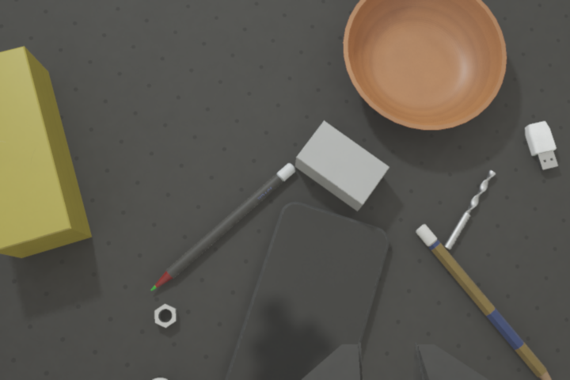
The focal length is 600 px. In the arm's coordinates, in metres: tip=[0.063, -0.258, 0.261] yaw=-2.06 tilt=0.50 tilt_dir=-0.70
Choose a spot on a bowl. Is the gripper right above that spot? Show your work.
Bowl: at (425, 59)
Going straight down, the gripper lands at: (317, 329)
Error right in the picture ≈ 0.078 m
Error up in the picture ≈ 0.191 m
Picture right, in the arm's axes = (cos(yaw), sin(yaw)) = (cos(-2.06), sin(-2.06)) = (-0.470, -0.883)
Picture up, in the arm's axes = (-sin(yaw), cos(yaw)) = (0.883, -0.470)
Move = error right * picture right + error up * picture up = 0.078 * (-0.470, -0.883) + 0.191 * (0.883, -0.470) = (0.132, -0.159) m
New position = tip + move = (0.063, -0.258) + (0.132, -0.159) = (0.195, -0.417) m
Length of the move = sqrt(0.132^2 + (-0.159)^2) = 0.207 m
Lined up (within 0.02 m)? 0.207 >= 0.02, so no
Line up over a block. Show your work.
Block: at (340, 165)
Going straight down, the gripper lands at: (317, 329)
Error right in the picture ≈ 0.013 m
Error up in the picture ≈ 0.105 m
Picture right, in the arm's axes = (cos(yaw), sin(yaw)) = (cos(-2.06), sin(-2.06)) = (-0.470, -0.883)
Picture up, in the arm's axes = (-sin(yaw), cos(yaw)) = (0.883, -0.470)
Move = error right * picture right + error up * picture up = 0.013 * (-0.470, -0.883) + 0.105 * (0.883, -0.470) = (0.087, -0.061) m
New position = tip + move = (0.063, -0.258) + (0.087, -0.061) = (0.150, -0.319) m
Length of the move = sqrt(0.087^2 + (-0.061)^2) = 0.106 m
Lined up before the move (within 0.02 m)? 0.106 >= 0.02, so no
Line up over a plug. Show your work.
Plug: at (541, 145)
Going straight down, the gripper lands at: (317, 329)
Error right in the picture ≈ 0.159 m
Error up in the picture ≈ 0.127 m
Picture right, in the arm's axes = (cos(yaw), sin(yaw)) = (cos(-2.06), sin(-2.06)) = (-0.470, -0.883)
Picture up, in the arm's axes = (-sin(yaw), cos(yaw)) = (0.883, -0.470)
Move = error right * picture right + error up * picture up = 0.159 * (-0.470, -0.883) + 0.127 * (0.883, -0.470) = (0.037, -0.200) m
New position = tip + move = (0.063, -0.258) + (0.037, -0.200) = (0.100, -0.458) m
Length of the move = sqrt(0.037^2 + (-0.200)^2) = 0.203 m
Lined up before the move (within 0.02 m)? 0.203 >= 0.02, so no
